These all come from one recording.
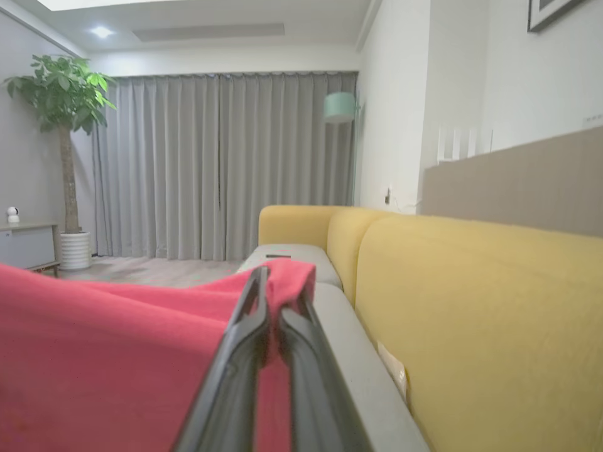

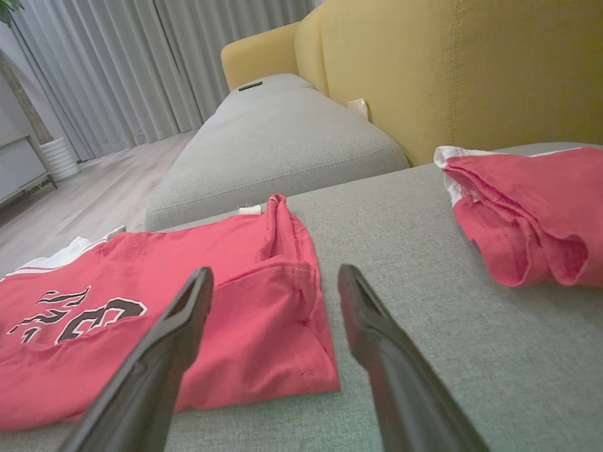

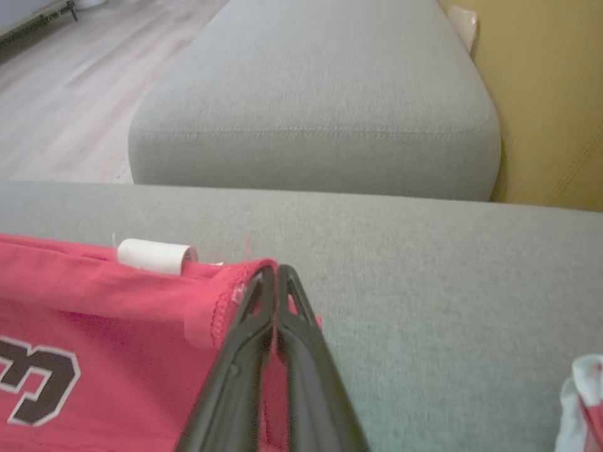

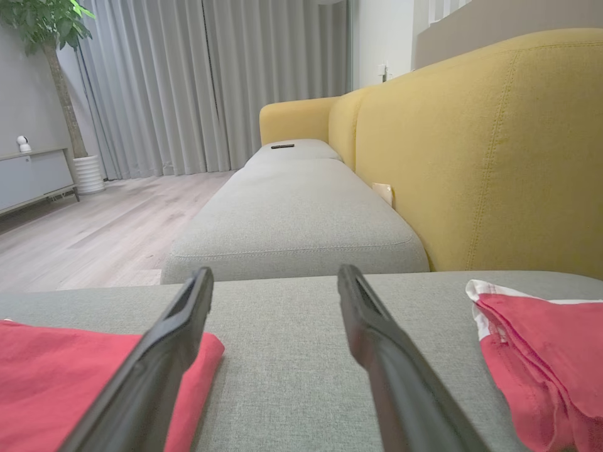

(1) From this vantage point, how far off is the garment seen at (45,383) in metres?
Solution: The garment seen at (45,383) sits about 0.2 m away.
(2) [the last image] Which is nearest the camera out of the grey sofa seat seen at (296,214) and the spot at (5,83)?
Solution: The grey sofa seat seen at (296,214), it seems.
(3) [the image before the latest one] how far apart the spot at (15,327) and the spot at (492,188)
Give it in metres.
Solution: About 0.5 m, straight-line.
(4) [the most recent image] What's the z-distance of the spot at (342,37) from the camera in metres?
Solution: The camera is 3.4 m from the spot at (342,37).
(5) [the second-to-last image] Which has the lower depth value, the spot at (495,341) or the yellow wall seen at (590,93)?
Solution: The spot at (495,341), I think.
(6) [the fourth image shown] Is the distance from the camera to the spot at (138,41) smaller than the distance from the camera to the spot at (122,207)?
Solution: no
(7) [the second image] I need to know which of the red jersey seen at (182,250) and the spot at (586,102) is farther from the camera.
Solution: The spot at (586,102) sits farther back.
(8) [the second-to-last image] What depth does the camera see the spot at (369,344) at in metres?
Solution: 0.2 m from the camera.
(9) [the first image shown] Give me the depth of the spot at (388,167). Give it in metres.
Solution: I'd say 2.1 m.
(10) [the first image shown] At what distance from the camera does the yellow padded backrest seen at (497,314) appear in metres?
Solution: That's 0.4 m.
